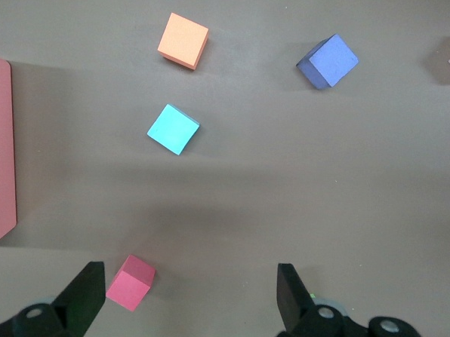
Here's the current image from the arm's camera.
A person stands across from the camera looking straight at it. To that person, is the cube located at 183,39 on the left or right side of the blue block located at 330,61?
right
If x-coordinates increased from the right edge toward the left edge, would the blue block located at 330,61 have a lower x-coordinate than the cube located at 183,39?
yes
